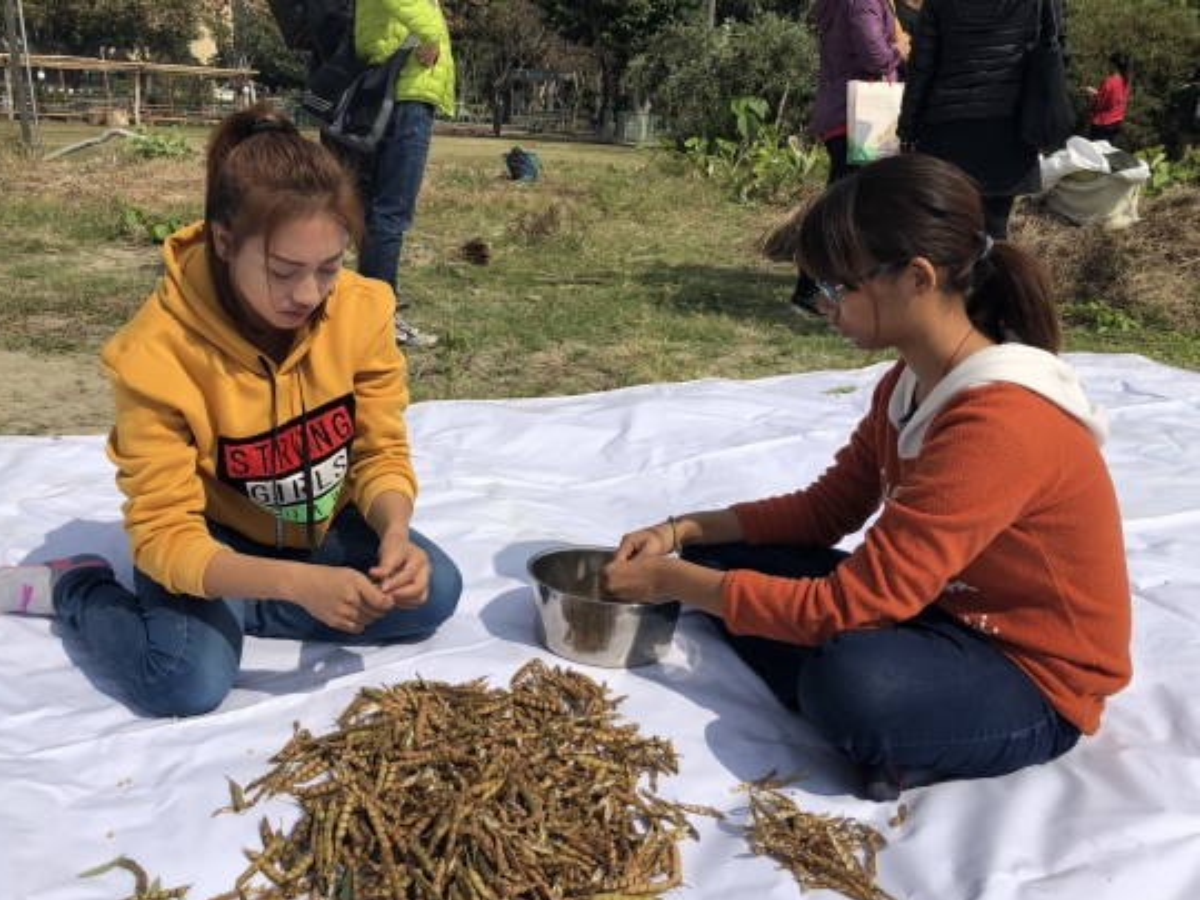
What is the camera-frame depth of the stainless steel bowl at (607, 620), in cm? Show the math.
Opposite edges: (536, 605), (681, 606)
Actual size across the line of sight ≈ 31.2 cm
Apparent size = √((681 - 536)² + (606 - 605)²) = 145 px
Focal length ≈ 1120 px
Distance from the camera = focal length · actual size / apparent size = 1120 · 31.2 / 145 = 241.0 cm
